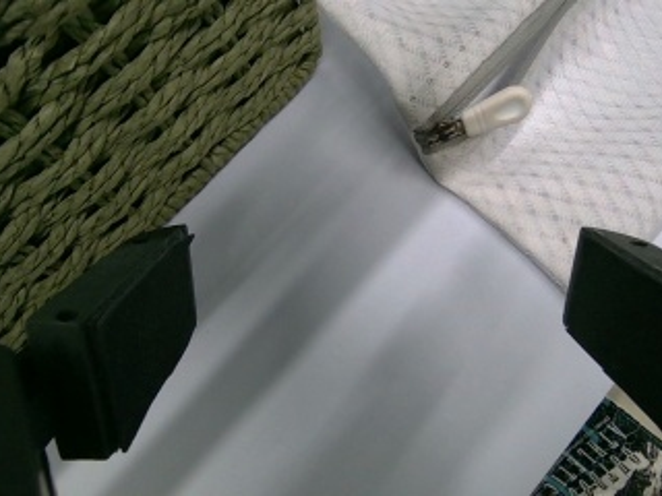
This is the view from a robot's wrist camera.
**Question:** Is it point (174, 174) or point (104, 360) that's closer to the camera?
**Answer:** point (104, 360)

**Question:** Pick the nearer of point (176, 27) and point (650, 71).
**Answer:** point (176, 27)

**Question:** Need depth of point (226, 368) from the camera.
**Answer:** 138 millimeters

